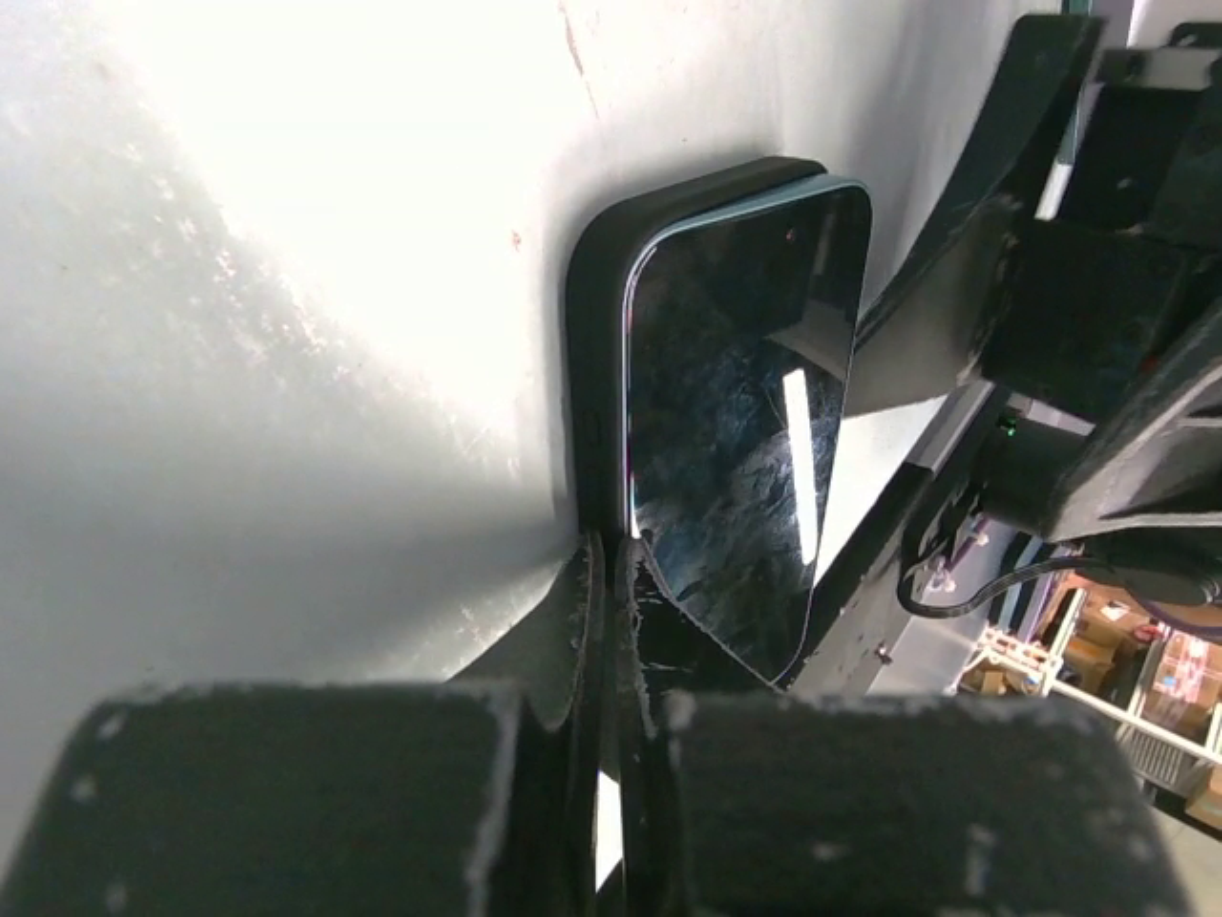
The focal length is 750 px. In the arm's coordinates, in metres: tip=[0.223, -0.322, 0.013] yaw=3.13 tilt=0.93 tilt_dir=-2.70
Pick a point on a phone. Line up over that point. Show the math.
Phone: pixel (707, 425)
Going straight down, the gripper lands at: (584, 540)
Gap right in the picture: about 0.023 m
Gap up in the picture: about 0.022 m
Picture right, in the arm's axes = (cos(yaw), sin(yaw)) = (cos(3.13), sin(3.13)) = (-1.000, 0.012)
Picture up, in the arm's axes = (-sin(yaw), cos(yaw)) = (-0.012, -1.000)
Move = gap right * picture right + gap up * picture up = 0.023 * (-1.000, 0.012) + 0.022 * (-0.012, -1.000) = (-0.023, -0.022) m
Goal = tip + move = (0.223, -0.322) + (-0.023, -0.022) = (0.200, -0.344) m
Distance to move = sqrt((-0.023)^2 + (-0.022)^2) = 0.032 m
Lined up before the move (within 0.02 m)? 0.032 >= 0.02, so no
